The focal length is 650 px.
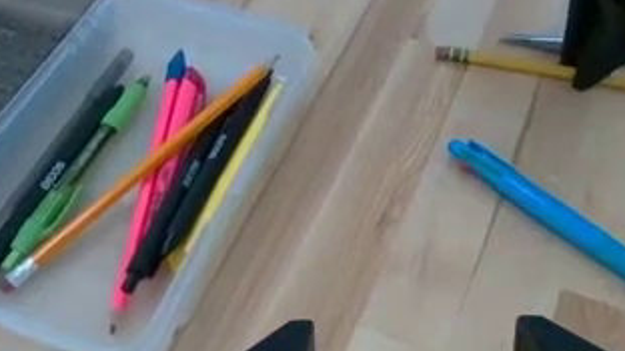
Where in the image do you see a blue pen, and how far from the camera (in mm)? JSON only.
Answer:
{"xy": [565, 221], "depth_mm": 326}

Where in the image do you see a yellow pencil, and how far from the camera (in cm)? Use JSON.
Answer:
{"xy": [503, 65], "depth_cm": 40.9}

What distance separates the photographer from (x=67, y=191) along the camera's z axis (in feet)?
1.163

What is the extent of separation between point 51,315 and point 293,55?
0.645 feet

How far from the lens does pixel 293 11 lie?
0.454 m

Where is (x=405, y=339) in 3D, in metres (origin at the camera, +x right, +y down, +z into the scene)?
(0.045, 0.078, 0.302)

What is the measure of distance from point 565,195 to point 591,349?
28.2 centimetres

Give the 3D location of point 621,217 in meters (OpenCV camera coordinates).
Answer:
(0.167, 0.022, 0.338)

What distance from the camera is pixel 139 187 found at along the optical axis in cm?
35.7

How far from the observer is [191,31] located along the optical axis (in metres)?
0.412

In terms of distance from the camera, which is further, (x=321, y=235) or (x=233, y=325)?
(x=321, y=235)

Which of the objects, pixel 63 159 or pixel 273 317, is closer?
pixel 273 317

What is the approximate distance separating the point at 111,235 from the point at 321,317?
0.119 m

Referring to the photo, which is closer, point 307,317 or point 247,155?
point 307,317

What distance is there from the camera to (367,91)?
0.404 m

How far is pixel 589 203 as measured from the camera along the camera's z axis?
13.58 inches

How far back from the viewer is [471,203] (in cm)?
34.9

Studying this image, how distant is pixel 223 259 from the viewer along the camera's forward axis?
335mm

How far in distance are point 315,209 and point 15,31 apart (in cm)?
24.1
